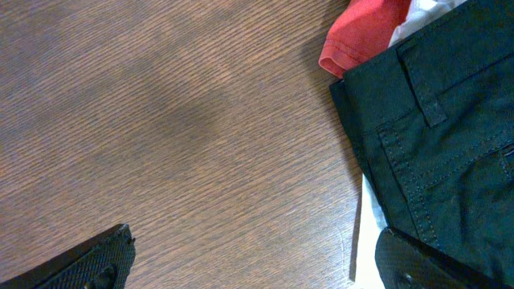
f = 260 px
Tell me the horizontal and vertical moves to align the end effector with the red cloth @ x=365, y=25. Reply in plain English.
About 0.075 meters right and 0.071 meters up.

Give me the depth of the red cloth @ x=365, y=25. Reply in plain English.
I'd estimate 0.178 meters.

